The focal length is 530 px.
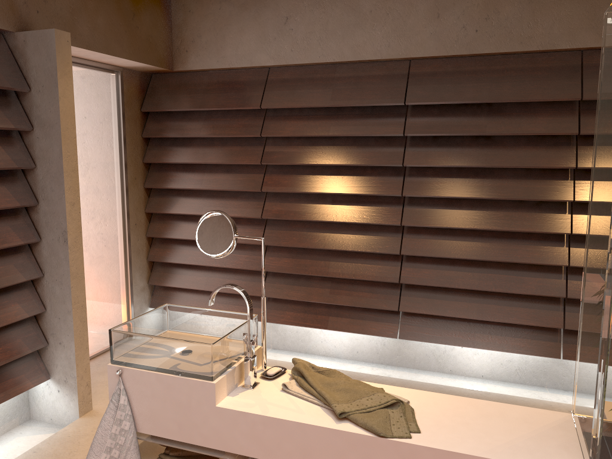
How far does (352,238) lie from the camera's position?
3.55 meters

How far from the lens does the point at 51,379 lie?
9.43ft

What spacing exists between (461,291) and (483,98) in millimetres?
1201

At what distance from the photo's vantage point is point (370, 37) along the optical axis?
337 cm

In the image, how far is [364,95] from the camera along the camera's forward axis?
3.39 meters

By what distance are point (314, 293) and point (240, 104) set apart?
1.41 m

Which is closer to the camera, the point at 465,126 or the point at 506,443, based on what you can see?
the point at 506,443

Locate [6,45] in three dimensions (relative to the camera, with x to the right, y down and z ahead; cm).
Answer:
(-149, -92, 265)

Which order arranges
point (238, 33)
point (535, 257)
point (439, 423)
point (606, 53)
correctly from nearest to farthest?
1. point (606, 53)
2. point (439, 423)
3. point (535, 257)
4. point (238, 33)

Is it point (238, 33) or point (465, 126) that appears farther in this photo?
point (238, 33)

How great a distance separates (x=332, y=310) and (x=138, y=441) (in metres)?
1.90

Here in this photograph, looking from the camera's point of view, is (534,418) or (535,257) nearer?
(534,418)

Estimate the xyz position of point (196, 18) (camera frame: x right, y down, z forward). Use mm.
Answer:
(-776, -1499, 3772)

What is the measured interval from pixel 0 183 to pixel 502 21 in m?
2.86

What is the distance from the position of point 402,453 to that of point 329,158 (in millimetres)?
2293

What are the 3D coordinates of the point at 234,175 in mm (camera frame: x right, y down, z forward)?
(-514, -389, 3811)

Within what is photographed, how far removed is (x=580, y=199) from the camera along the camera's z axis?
3.01 m

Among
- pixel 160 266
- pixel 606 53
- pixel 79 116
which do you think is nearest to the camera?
pixel 606 53

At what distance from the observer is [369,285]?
359 cm

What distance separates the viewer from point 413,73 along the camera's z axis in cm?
334

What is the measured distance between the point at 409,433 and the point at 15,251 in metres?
2.18

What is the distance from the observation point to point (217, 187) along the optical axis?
3817 mm

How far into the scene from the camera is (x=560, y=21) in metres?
2.99
